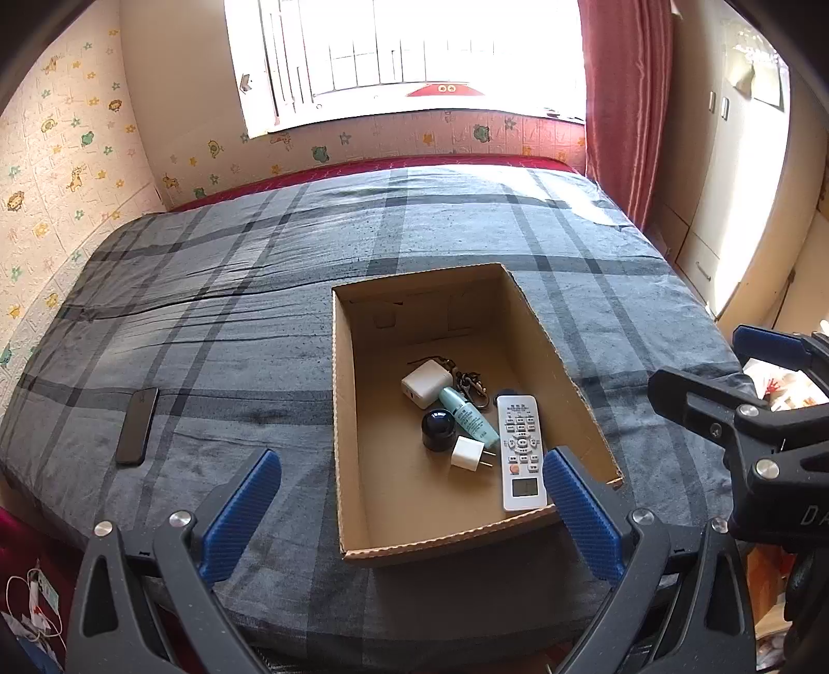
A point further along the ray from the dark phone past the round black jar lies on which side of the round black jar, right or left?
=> Right
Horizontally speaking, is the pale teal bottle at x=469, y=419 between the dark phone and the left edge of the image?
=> No
